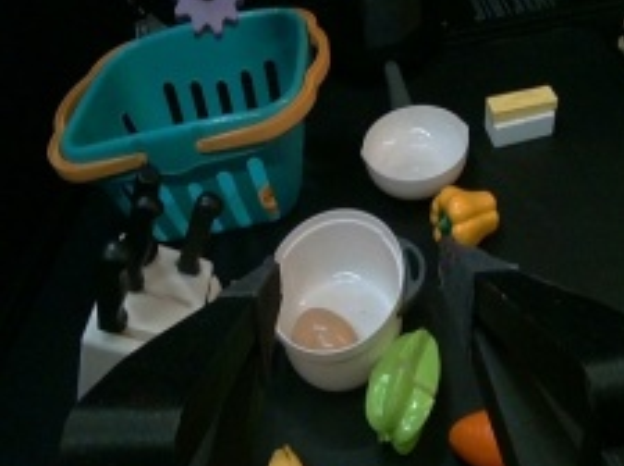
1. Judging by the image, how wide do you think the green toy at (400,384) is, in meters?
Something like 0.048 meters.
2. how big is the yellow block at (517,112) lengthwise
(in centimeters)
Around 7.7 centimeters long.
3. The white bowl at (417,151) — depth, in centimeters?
I'd say 51.4 centimeters.
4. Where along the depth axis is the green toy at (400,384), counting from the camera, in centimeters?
31.4 centimeters.
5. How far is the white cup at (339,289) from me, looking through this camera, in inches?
16.3 inches from the camera.
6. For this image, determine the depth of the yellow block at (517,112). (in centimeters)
Looks like 49.6 centimeters.
